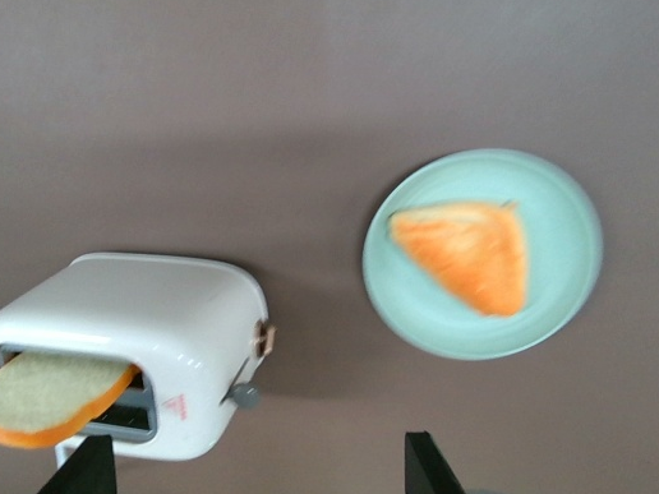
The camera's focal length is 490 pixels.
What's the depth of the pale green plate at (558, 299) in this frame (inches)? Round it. 18
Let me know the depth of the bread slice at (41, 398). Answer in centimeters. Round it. 37
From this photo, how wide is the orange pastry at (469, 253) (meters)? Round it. 0.10
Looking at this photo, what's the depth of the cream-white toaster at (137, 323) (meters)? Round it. 0.40
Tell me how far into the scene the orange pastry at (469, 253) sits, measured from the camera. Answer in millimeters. 419
